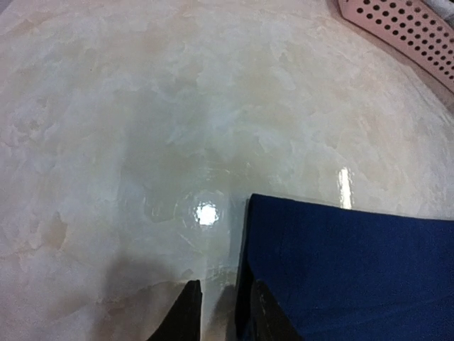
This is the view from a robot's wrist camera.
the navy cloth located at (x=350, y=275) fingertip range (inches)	3
